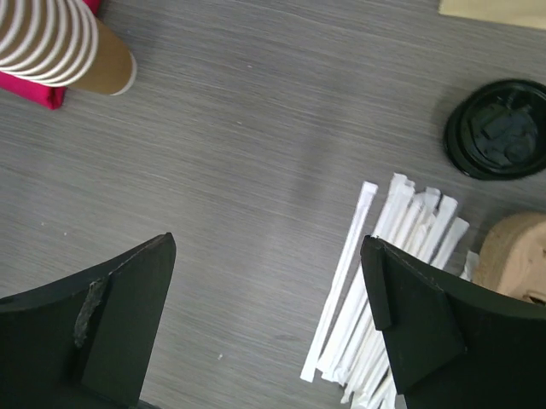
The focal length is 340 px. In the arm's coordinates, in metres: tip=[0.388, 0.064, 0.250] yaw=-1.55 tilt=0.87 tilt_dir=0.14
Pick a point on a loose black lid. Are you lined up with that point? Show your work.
Loose black lid: pixel (495, 128)
Where the gripper would land if lowered straight down: (299, 216)
Error right in the image ≈ 0.185 m
Error up in the image ≈ 0.087 m
Image right, in the arm's axes = (cos(yaw), sin(yaw)) = (cos(-1.55), sin(-1.55)) = (0.021, -1.000)
Image up, in the arm's axes = (-sin(yaw), cos(yaw)) = (1.000, 0.021)
Move = error right × image right + error up × image up = 0.185 × (0.021, -1.000) + 0.087 × (1.000, 0.021) = (0.091, -0.183) m
New position = tip + move = (0.388, 0.064) + (0.091, -0.183) = (0.479, -0.119) m
Length of the move = √(0.091² + (-0.183)²) = 0.204 m
Lined up (within 0.02 m)? 0.204 ≥ 0.02, so no
